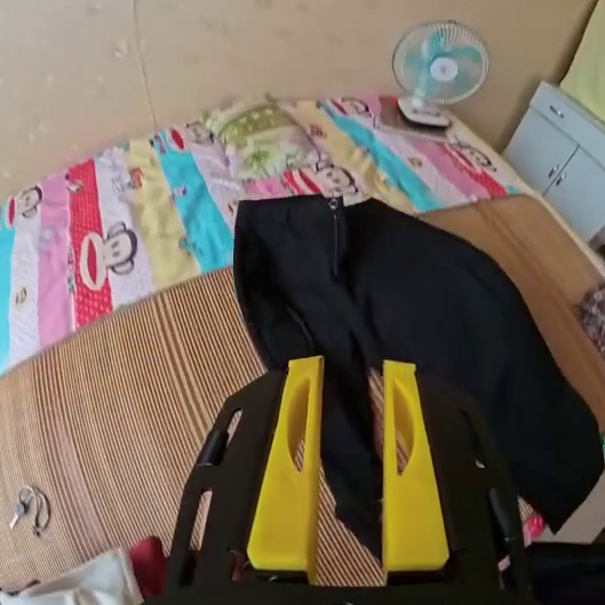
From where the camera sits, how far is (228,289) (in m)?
0.801

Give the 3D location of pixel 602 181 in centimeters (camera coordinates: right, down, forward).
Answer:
(179.0, -89.0, 139.3)

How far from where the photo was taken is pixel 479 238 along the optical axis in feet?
3.085

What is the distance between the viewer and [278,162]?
3.557 feet

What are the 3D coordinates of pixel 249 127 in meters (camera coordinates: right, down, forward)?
(-0.218, -0.673, 1.168)

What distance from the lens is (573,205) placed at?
1655 mm

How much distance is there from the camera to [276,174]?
107.1 centimetres

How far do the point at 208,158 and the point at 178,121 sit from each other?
35.4 centimetres

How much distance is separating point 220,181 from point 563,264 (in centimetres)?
122.7

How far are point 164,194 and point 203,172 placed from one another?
0.157 metres

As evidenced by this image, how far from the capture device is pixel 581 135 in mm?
1424

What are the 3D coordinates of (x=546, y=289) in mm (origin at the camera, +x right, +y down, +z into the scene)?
(768, -75, 843)

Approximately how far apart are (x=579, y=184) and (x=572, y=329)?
5.028ft

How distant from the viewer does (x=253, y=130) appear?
1156mm

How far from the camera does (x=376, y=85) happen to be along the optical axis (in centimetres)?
141.7

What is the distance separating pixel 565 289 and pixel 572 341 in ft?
0.652

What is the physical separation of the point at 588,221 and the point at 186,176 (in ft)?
7.576

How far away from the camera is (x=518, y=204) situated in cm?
106.3
